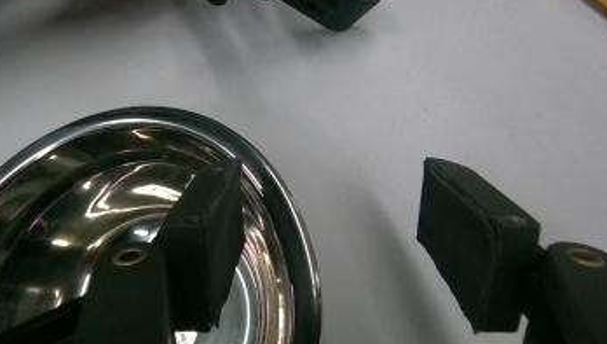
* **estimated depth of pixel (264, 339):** 12.8cm.
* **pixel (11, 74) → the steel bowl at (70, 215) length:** 13.7cm.
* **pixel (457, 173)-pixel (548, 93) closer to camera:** Pixel (457, 173).
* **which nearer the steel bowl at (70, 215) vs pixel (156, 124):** Pixel (156, 124).
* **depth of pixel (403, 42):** 17.2cm.
